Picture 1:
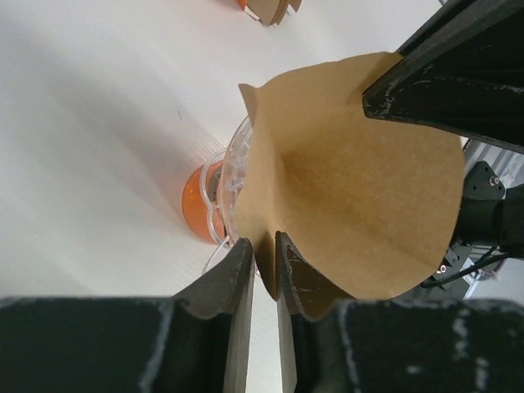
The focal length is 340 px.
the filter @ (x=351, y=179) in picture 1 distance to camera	17.6 centimeters
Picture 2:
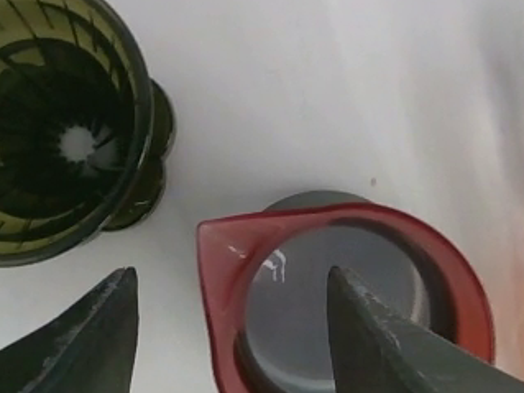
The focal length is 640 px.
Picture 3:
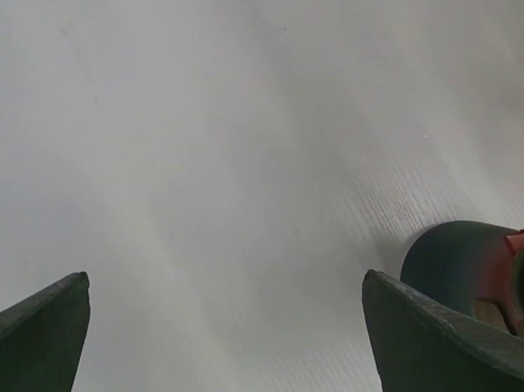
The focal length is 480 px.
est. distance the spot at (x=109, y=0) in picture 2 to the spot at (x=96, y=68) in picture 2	6.5 centimeters
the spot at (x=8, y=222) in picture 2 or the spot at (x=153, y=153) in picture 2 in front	the spot at (x=8, y=222) in picture 2
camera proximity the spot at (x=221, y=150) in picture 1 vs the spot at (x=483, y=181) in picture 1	the spot at (x=221, y=150) in picture 1
